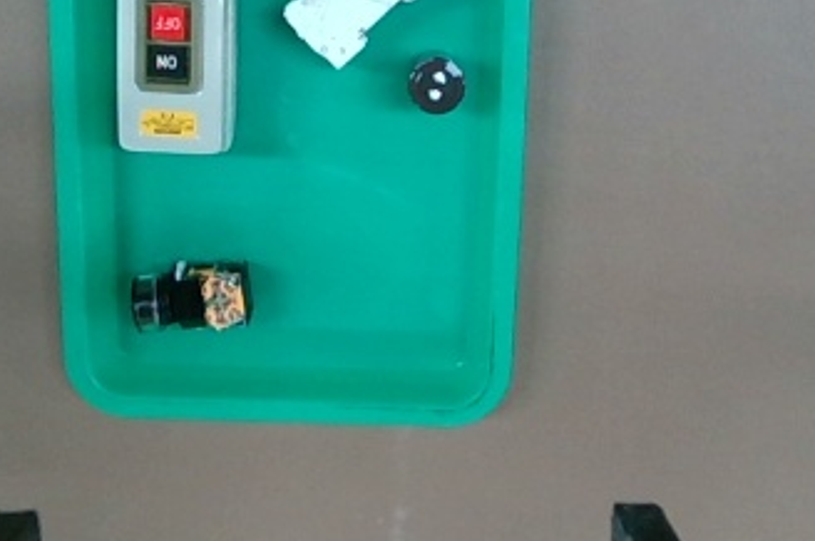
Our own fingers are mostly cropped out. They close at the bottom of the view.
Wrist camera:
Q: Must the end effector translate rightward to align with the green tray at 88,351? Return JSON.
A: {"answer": false}
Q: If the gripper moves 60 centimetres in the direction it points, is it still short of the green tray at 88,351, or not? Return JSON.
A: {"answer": false}
